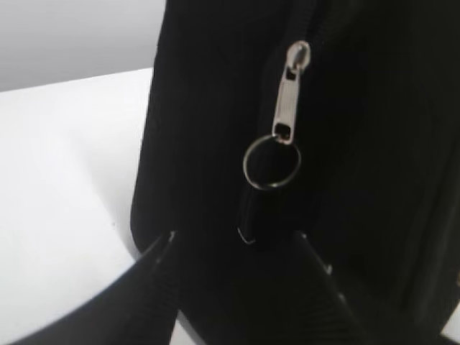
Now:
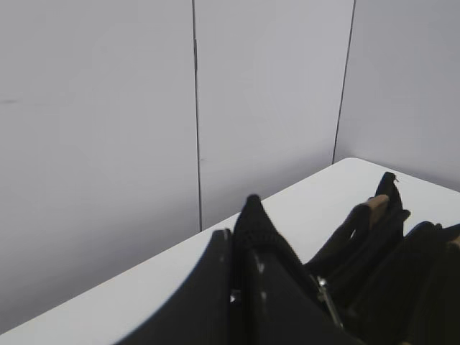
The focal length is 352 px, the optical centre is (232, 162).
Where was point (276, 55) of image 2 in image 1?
out of view
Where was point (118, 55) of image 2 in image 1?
out of view
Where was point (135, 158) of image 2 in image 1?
out of view
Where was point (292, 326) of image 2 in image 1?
on the gripper
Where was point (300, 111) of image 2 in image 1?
out of view
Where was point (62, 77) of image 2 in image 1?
out of view
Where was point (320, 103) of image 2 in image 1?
out of view
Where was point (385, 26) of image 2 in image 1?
out of view
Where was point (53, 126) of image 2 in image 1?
out of view
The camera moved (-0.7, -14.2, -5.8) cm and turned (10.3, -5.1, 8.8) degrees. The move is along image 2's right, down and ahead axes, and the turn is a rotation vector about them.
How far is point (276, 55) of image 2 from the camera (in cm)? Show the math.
Same point in image 1: out of view, so can't triangulate
Depth by eye: about 65.4 cm
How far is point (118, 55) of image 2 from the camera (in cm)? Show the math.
Same point in image 1: out of view, so can't triangulate
Depth by eye: about 45.1 cm
